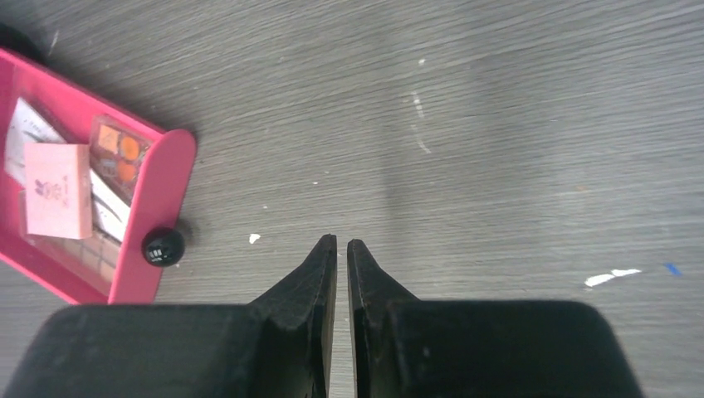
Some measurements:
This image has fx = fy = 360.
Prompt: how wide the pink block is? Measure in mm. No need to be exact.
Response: 53 millimetres

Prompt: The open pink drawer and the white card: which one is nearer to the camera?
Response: the open pink drawer

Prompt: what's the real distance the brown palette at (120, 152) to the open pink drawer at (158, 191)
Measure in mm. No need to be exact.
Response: 52 millimetres

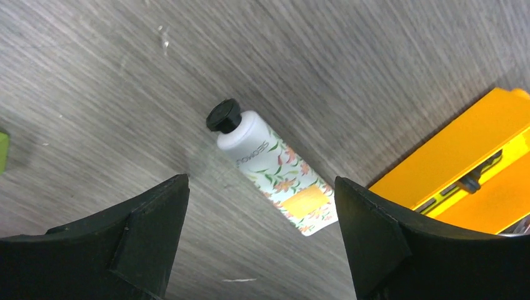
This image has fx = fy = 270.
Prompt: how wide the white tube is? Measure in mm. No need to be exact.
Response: 28 millimetres

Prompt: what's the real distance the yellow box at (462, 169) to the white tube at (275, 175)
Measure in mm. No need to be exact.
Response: 96 millimetres

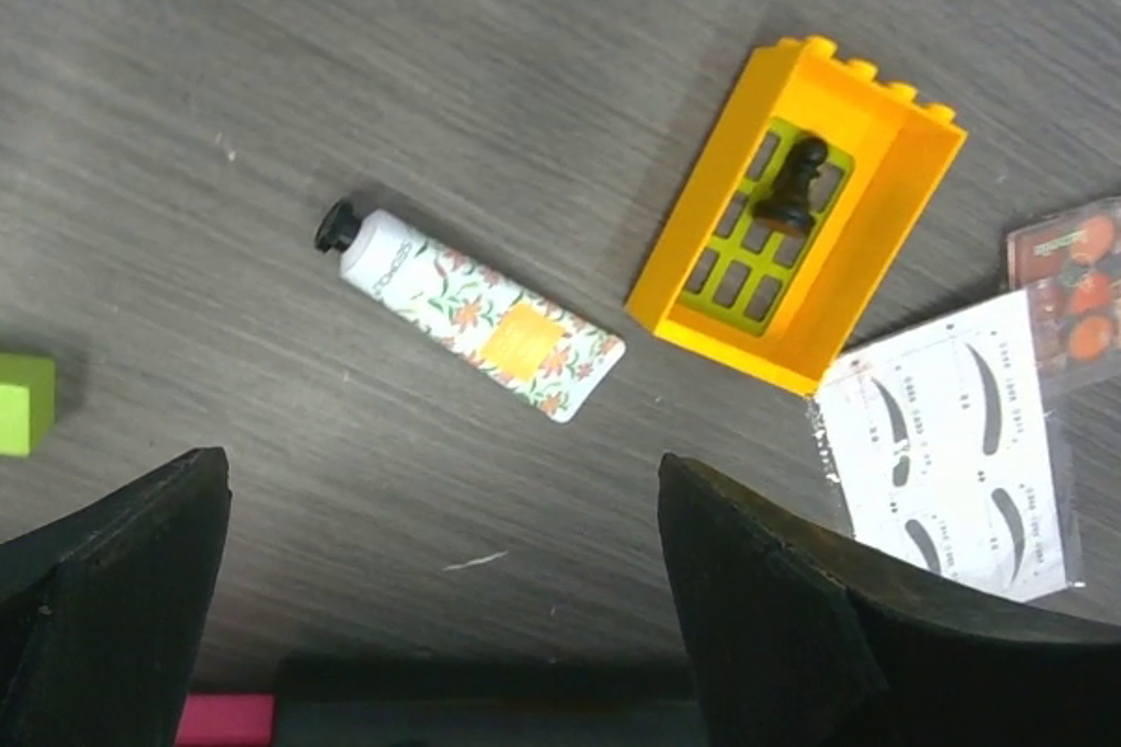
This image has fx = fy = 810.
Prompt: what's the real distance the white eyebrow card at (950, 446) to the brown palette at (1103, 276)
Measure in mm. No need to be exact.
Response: 82 millimetres

